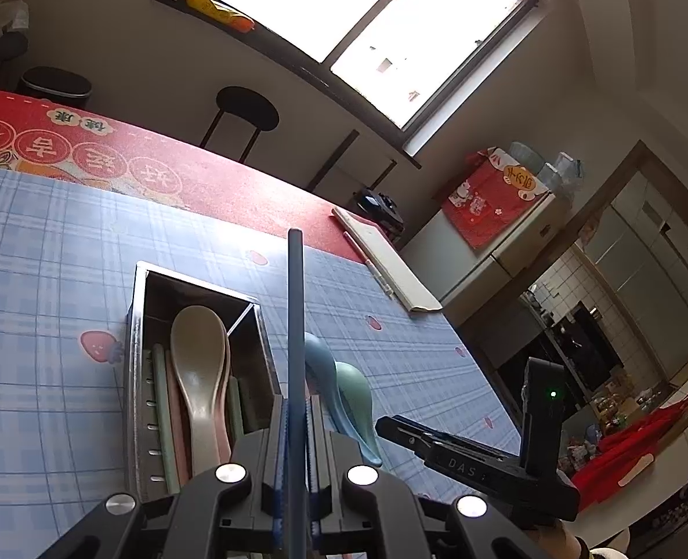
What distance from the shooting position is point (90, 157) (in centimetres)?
30.4

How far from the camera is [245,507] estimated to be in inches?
2.52

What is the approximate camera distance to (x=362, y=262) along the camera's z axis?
0.62m

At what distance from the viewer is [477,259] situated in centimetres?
188.0

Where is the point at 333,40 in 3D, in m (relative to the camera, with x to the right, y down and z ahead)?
(-0.005, -1.030, 1.291)

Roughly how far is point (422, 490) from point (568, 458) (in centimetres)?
306.6

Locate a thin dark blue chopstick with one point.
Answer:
[294,334]

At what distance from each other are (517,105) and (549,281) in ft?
8.15

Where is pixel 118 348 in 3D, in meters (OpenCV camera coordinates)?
(-0.142, 0.042, 0.190)

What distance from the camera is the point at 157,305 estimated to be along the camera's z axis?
22.0 cm

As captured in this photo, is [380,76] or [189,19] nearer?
[189,19]

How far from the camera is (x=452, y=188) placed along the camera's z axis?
2.05m

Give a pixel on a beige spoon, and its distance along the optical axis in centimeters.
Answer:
(198, 367), 20.6 centimeters

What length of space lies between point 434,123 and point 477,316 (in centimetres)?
128.6

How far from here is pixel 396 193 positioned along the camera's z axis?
200.4cm

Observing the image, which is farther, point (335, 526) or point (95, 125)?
point (95, 125)

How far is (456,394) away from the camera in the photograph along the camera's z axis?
1.679ft

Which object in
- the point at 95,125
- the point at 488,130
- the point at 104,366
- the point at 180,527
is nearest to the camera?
the point at 180,527

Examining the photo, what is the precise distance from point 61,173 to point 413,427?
1.339 feet
